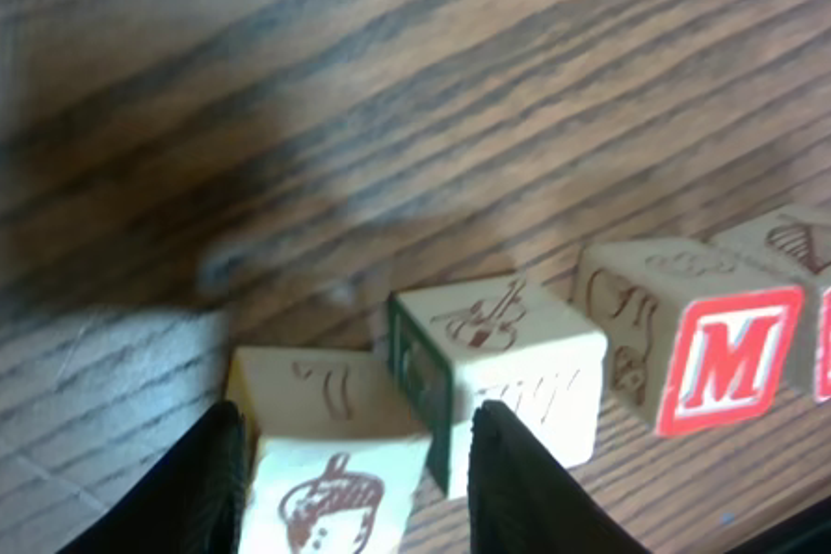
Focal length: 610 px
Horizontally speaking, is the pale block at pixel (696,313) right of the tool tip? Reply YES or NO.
YES
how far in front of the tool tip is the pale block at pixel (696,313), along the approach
approx. 0.022 metres
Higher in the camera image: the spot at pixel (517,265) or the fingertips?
the spot at pixel (517,265)
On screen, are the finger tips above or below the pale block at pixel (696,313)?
below
